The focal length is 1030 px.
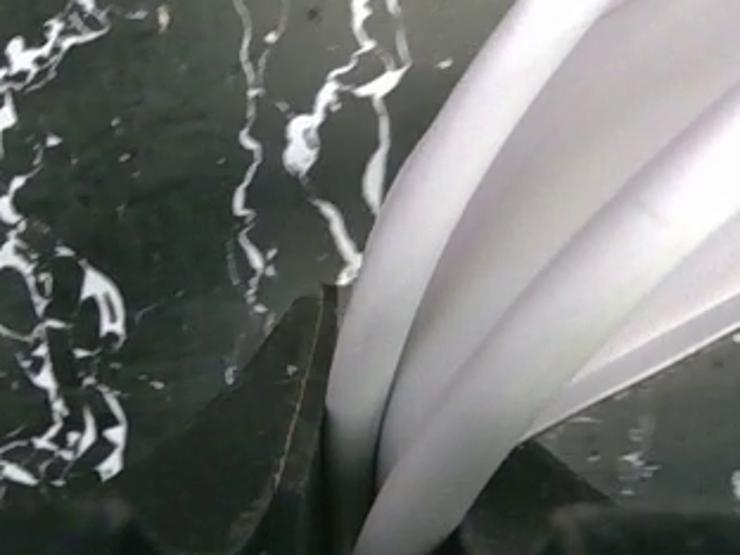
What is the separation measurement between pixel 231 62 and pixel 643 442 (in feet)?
0.680

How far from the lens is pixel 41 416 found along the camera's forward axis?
369 millimetres

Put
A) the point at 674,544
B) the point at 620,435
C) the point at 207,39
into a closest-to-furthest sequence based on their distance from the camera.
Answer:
the point at 674,544
the point at 207,39
the point at 620,435

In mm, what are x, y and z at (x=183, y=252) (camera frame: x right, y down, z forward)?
(-65, -9, 362)

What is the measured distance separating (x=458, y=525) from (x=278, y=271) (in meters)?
0.295

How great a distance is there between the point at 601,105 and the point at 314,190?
0.872 ft

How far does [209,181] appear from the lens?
35.8cm

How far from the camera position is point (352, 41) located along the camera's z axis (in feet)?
1.158

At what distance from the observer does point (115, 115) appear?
1.152ft

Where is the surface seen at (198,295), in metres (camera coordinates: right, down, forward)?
(-0.061, 0.006, 0.366)

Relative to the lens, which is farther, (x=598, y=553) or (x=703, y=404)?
(x=703, y=404)

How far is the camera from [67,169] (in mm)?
353

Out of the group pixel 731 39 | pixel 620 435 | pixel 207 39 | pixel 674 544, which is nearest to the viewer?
pixel 674 544

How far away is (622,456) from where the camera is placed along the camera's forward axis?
15.33 inches

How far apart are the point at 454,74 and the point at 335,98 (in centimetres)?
4.3

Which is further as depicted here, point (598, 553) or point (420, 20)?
point (420, 20)

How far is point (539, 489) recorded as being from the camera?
8.4cm

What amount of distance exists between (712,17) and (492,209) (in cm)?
2.9

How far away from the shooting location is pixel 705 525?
0.110 feet

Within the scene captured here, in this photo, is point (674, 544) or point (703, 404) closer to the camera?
point (674, 544)

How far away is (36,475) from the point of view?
1.225 ft

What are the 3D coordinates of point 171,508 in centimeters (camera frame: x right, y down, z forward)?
(-1.5, 1.7, 7.9)
